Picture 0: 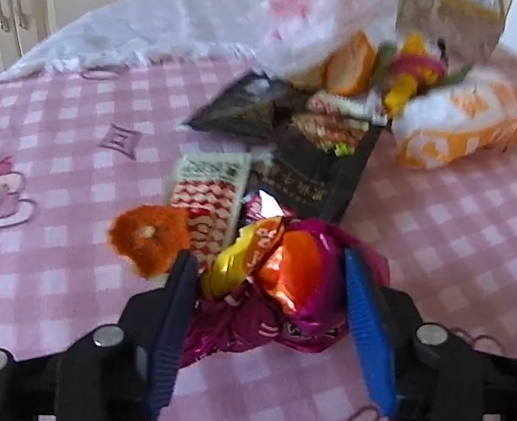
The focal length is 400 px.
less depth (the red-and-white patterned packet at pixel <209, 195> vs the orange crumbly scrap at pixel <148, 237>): the orange crumbly scrap
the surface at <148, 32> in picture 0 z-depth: 29.7 cm
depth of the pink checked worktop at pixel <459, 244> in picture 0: 18.6 cm
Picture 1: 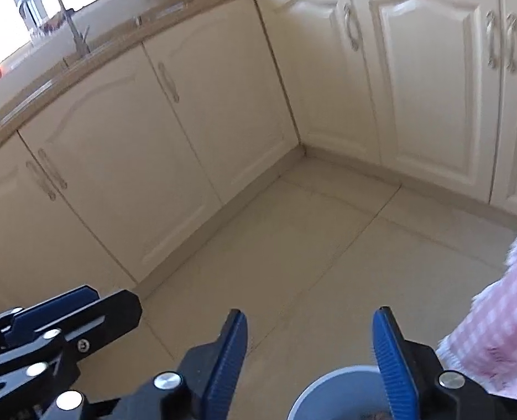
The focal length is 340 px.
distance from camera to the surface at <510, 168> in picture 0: 23.2 cm
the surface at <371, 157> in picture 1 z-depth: 115.0 cm
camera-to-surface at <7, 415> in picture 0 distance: 5.9 cm
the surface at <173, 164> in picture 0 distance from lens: 20.4 cm
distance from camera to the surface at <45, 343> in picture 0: 13.2 cm
